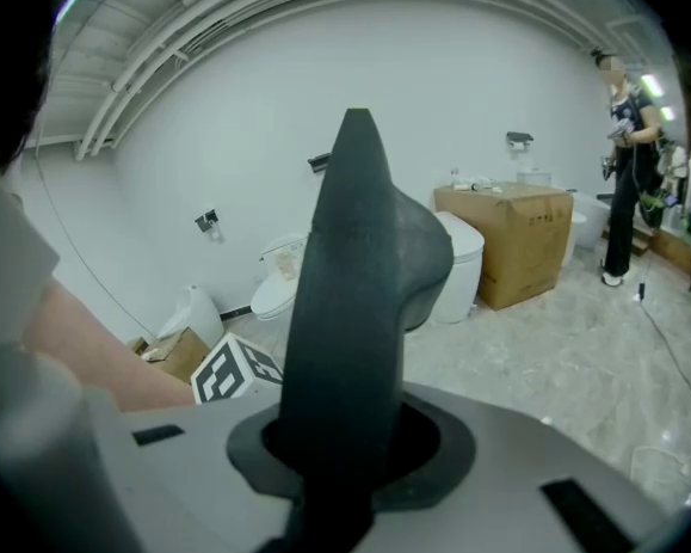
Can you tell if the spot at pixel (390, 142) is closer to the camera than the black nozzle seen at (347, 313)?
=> no
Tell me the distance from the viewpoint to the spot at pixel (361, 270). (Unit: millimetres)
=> 61 millimetres
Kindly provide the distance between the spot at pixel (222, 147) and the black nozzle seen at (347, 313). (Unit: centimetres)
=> 179.6 centimetres
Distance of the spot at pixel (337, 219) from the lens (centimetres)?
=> 6.7 centimetres
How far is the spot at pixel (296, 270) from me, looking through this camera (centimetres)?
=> 104.1 centimetres
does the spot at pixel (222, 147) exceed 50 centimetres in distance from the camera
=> yes
